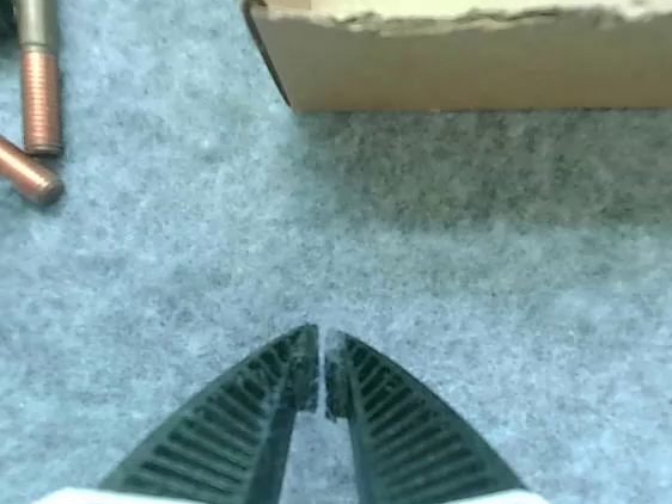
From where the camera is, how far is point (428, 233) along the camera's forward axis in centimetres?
14.0

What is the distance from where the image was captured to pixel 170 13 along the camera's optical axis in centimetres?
15.3

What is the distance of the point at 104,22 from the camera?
0.508 ft

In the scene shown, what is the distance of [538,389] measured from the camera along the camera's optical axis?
13.3 cm

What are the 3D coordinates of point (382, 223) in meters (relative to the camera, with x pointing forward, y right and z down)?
(0.141, 0.012, -0.007)

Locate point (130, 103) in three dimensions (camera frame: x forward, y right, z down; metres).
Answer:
(0.151, -0.056, -0.041)

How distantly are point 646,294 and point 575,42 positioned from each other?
6.8 cm

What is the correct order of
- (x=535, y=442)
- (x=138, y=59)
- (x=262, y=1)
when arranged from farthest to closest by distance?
(x=138, y=59)
(x=535, y=442)
(x=262, y=1)

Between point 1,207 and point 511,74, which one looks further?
point 1,207

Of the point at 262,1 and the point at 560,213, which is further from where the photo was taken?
the point at 560,213

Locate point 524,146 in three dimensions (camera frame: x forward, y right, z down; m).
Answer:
(0.140, 0.050, -0.028)

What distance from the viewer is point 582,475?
13.0 centimetres

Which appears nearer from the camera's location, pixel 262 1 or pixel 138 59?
pixel 262 1

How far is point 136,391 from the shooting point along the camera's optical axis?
142 mm

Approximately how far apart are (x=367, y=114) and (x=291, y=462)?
9.2 centimetres

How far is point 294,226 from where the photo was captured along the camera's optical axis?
14.3cm

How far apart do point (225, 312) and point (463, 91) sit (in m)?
0.082

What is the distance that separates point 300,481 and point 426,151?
0.295 feet

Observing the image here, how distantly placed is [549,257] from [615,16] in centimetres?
6.1

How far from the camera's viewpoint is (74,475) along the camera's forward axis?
140mm

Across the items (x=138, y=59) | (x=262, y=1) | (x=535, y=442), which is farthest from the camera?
(x=138, y=59)

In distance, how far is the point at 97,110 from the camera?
15.2cm

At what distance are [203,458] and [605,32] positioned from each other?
0.336 feet
